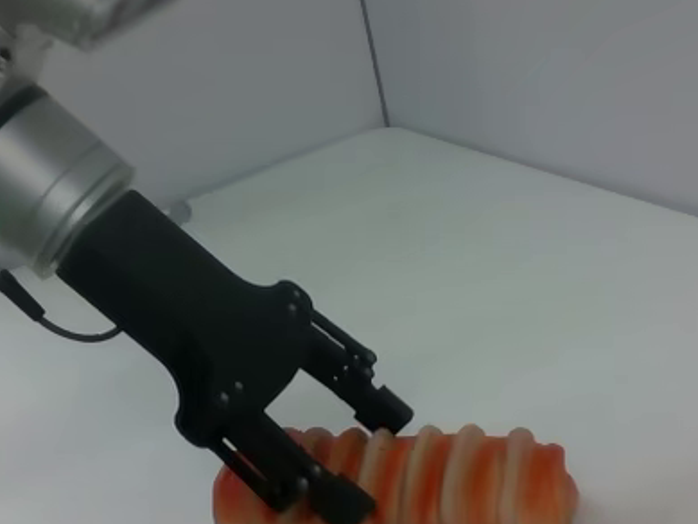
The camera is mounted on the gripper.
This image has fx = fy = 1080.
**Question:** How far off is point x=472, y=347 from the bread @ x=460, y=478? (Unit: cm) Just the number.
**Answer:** 17.4

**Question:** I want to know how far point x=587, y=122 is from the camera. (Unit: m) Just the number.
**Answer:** 0.732

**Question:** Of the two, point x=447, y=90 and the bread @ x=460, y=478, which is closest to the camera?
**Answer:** bread @ x=460, y=478

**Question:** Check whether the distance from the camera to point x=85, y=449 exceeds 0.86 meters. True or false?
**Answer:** False

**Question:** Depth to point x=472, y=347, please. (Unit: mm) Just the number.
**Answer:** 579

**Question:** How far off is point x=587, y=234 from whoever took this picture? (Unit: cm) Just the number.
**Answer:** 67.8

